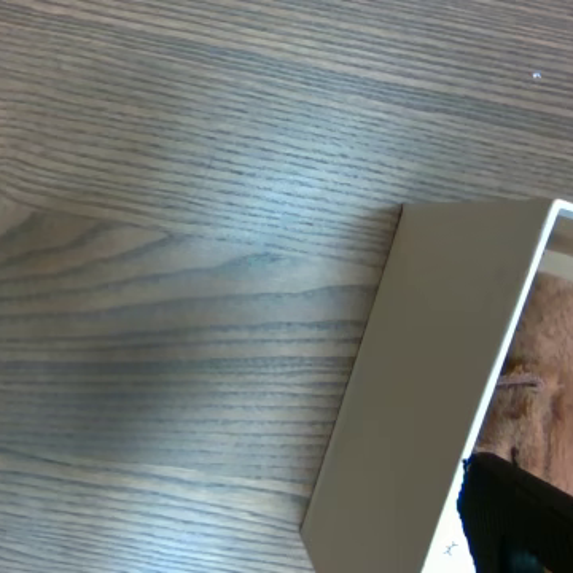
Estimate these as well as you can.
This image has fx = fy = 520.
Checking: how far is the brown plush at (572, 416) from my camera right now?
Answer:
16.9 cm.
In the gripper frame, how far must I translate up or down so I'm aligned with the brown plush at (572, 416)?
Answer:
4.0 cm down.
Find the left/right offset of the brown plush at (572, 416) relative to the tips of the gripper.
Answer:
11.9 cm right.
